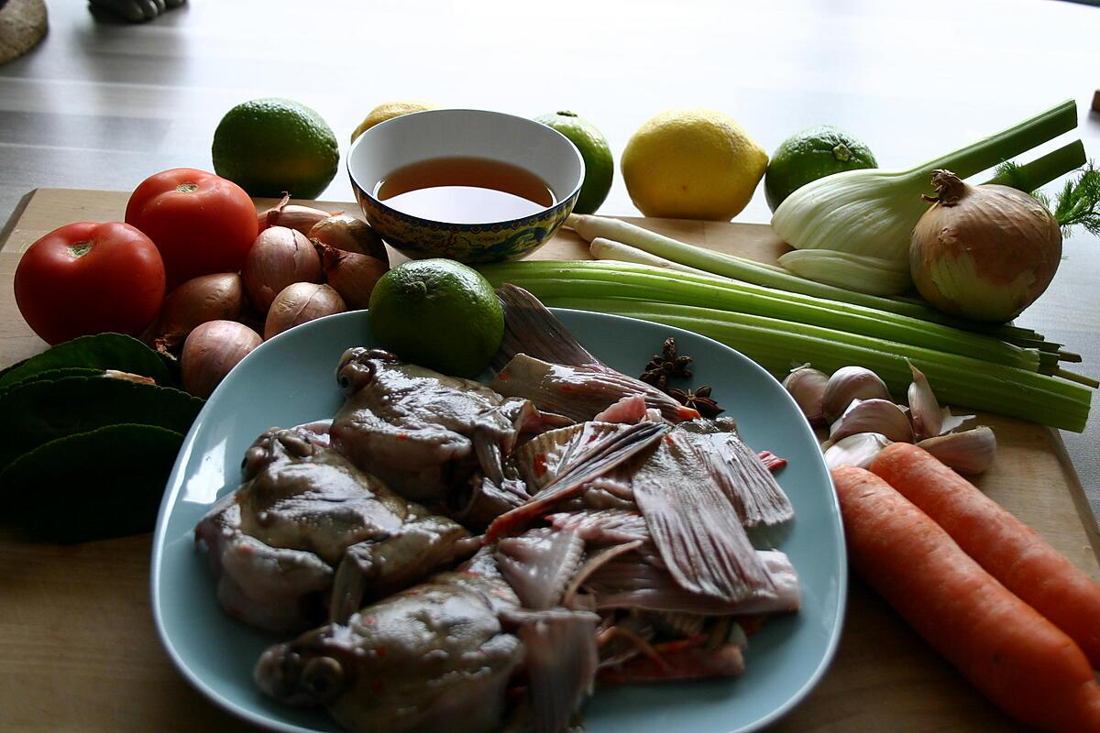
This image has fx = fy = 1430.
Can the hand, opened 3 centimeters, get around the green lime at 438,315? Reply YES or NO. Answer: NO.
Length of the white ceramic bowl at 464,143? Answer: It's 12.0 centimeters long.
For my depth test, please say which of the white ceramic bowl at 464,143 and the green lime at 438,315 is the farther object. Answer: The white ceramic bowl, I'd say.
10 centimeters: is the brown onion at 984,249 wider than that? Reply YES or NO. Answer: NO.
